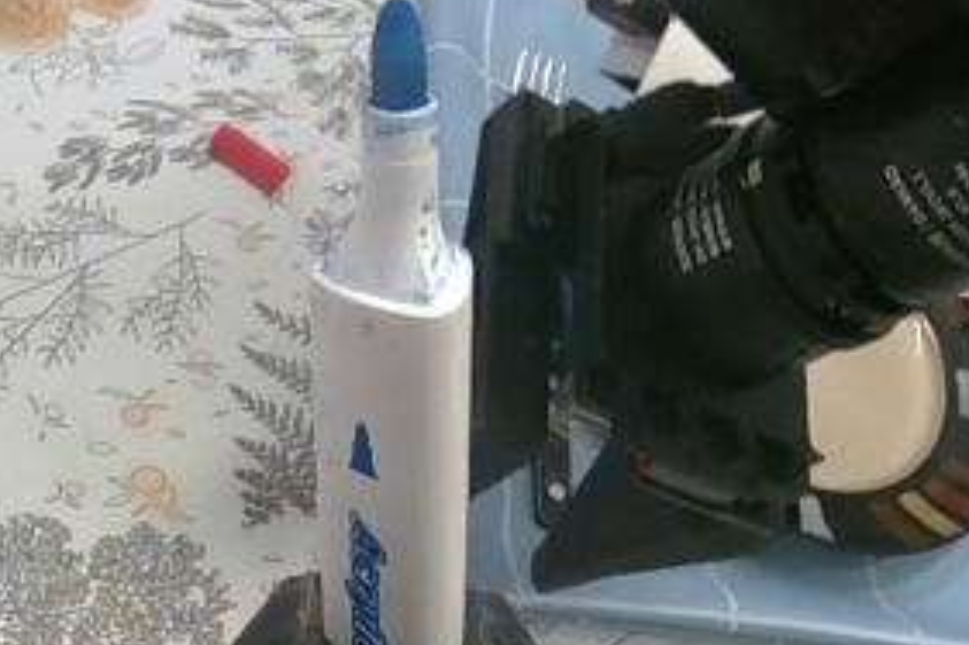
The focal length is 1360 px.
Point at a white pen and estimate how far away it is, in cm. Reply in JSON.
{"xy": [391, 288], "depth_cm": 9.9}
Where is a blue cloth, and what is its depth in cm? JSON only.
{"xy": [936, 612], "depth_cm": 53.9}
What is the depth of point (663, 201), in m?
0.33
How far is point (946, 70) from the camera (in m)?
0.27
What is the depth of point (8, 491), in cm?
41.7
